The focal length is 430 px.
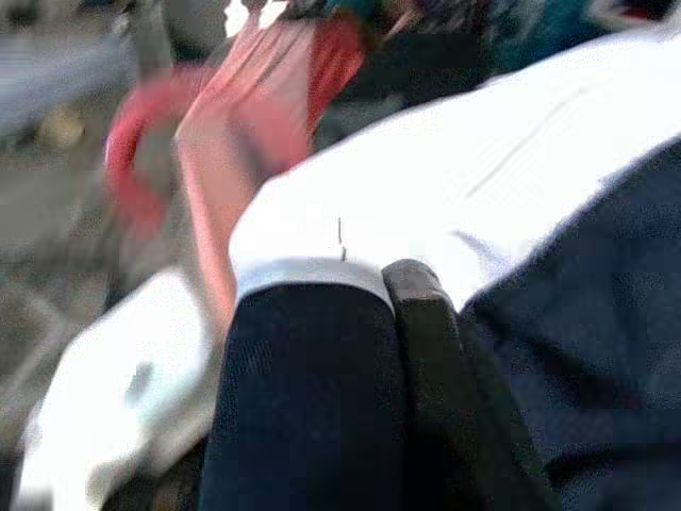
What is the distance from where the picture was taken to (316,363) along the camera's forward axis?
60 millimetres

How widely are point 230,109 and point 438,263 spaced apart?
642mm

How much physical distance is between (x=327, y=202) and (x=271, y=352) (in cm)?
4.4

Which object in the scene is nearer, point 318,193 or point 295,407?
point 295,407

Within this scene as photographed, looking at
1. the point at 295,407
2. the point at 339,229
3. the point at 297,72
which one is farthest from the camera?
the point at 297,72

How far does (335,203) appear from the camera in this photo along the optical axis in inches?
3.80

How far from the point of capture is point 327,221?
9.1 cm

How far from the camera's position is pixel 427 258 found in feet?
0.323

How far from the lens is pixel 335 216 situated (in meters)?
0.093

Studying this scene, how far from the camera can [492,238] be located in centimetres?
10.4

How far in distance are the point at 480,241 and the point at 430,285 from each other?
1.36 inches

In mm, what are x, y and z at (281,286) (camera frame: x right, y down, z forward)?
(-10, 6, 72)

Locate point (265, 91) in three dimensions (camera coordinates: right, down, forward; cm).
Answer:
(-12.6, -26.1, 69.4)

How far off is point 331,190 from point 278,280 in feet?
0.112

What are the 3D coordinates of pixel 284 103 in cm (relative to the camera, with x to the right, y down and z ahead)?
(-9.7, -24.8, 71.7)

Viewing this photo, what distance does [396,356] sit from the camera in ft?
0.209

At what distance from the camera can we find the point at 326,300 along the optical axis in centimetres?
6.8

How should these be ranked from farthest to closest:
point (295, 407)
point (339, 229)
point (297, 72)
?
point (297, 72) > point (339, 229) > point (295, 407)

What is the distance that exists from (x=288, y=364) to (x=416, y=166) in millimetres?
64

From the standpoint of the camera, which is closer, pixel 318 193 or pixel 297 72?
pixel 318 193

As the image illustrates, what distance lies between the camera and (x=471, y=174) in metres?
0.106

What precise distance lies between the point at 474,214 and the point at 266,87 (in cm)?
66.1
